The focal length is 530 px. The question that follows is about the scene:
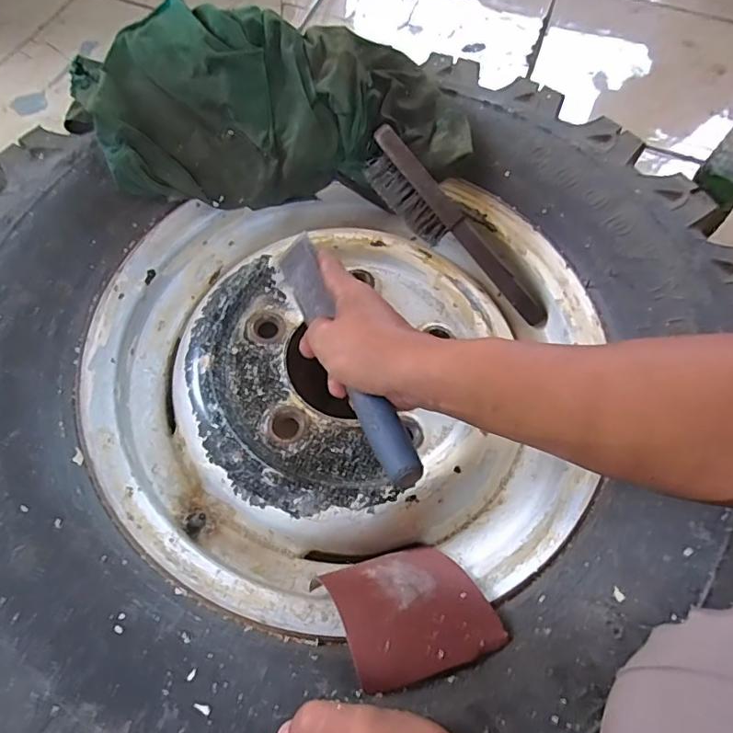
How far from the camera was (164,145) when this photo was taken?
1.646 ft

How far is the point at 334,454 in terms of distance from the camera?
43.5 cm

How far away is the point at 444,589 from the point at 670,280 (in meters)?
0.322

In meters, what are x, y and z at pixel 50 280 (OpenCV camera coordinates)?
(-0.263, -0.071, 0.435)

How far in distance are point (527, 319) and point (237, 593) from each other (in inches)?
13.83

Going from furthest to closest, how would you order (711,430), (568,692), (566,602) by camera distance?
(566,602) > (568,692) > (711,430)

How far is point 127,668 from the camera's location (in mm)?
310

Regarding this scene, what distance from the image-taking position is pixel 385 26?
965 mm

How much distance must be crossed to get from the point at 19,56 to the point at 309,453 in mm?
882

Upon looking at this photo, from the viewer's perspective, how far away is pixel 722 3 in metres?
1.028

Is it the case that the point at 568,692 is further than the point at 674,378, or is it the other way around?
the point at 568,692

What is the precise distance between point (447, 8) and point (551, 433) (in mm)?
948

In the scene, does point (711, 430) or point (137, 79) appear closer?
point (711, 430)

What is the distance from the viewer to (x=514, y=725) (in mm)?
310

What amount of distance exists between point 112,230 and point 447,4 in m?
0.809

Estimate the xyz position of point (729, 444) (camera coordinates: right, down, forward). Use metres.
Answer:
(0.181, 0.039, 0.267)

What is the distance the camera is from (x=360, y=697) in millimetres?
318

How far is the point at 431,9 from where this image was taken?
0.969 meters

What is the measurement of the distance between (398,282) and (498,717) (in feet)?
1.181

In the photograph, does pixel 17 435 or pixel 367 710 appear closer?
pixel 367 710

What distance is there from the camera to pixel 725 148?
0.628 m

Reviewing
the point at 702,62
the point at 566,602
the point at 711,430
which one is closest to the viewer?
the point at 711,430

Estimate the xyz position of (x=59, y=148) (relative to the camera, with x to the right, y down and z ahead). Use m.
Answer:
(-0.291, -0.206, 0.497)
